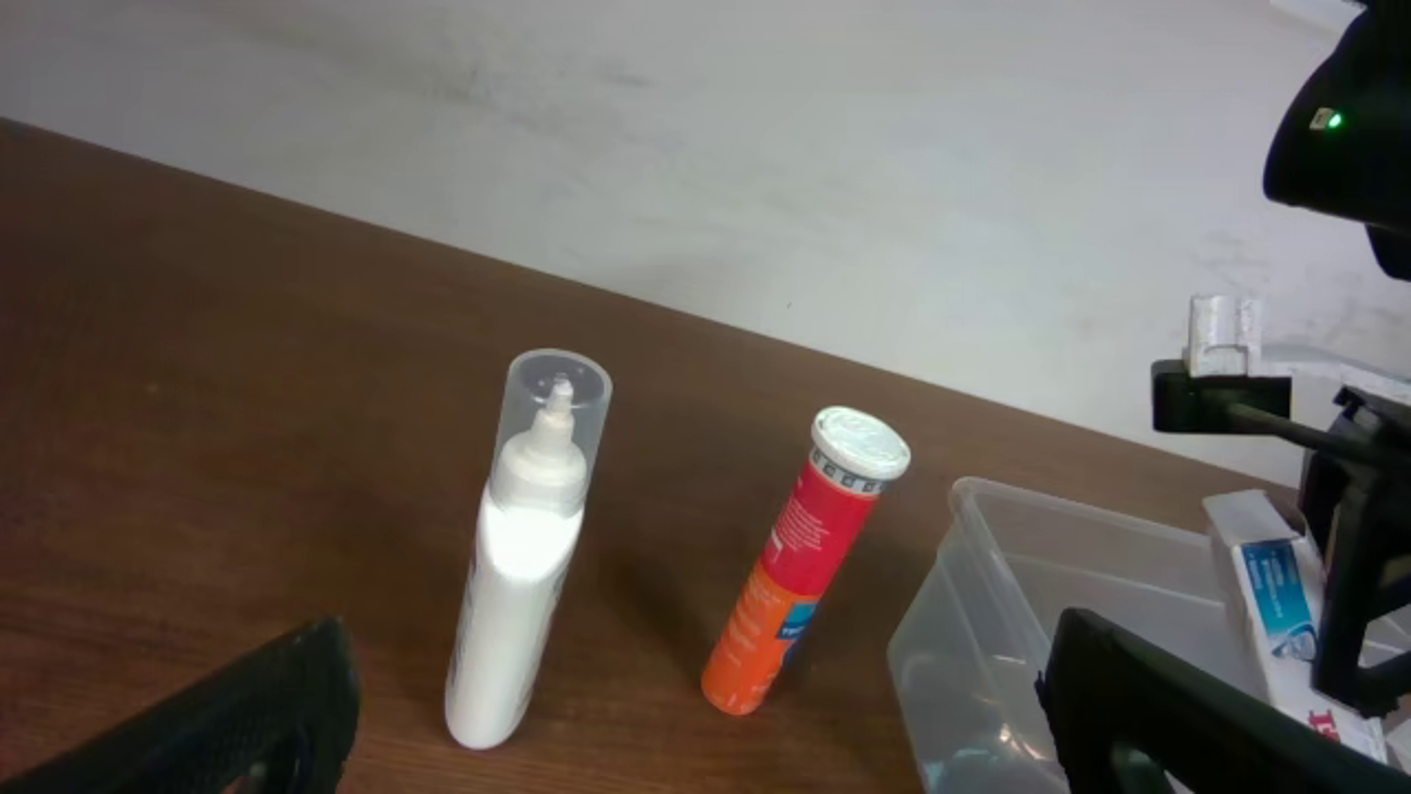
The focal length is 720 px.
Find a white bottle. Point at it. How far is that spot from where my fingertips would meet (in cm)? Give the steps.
Where the fingertips would meet: at (700, 652), depth ≈ 9.5 cm
White bottle: at (561, 384), depth ≈ 20.1 cm
Ahead = object depth - fingertip depth = 20.1 - 9.5 = 10.6 cm
Right of the fingertips ≈ -4.0 cm
Down from the fingertips ≈ -3.8 cm
Distance = √(ahead² + right² + down²) = √(10.6² + (-4.0)² + (-3.8)²) = 11.9 cm
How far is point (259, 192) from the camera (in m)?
0.558
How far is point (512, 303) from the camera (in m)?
0.540
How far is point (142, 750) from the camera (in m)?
0.062
